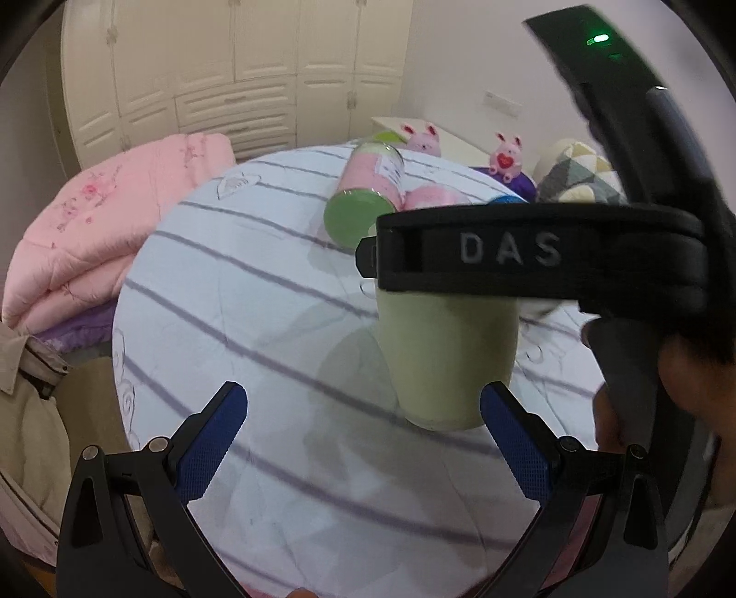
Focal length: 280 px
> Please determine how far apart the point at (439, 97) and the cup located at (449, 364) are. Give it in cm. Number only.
189.9
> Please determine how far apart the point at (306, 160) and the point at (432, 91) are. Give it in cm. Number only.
165.2
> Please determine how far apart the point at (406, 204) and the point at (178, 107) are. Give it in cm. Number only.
188.9
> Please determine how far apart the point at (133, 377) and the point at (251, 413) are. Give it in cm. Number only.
10.2
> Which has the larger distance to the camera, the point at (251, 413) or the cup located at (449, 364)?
point at (251, 413)
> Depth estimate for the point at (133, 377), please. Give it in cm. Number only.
15.3
